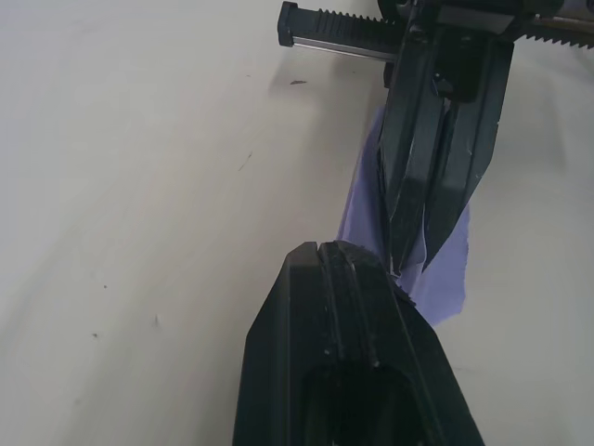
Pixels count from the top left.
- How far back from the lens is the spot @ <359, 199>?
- About 107 mm.
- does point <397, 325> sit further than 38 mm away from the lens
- Yep.
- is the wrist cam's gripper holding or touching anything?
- Its fingertips appear to be at a thin purple sheet, possibly cloth, though the contact is partly hidden.
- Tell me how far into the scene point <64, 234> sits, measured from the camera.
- Looks like 132 mm.
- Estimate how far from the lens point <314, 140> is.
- Approximately 151 mm.
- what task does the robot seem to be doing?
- Handling a thin purple sheet, maybe folding or picking up cloth
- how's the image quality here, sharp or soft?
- A bit soft, but usable
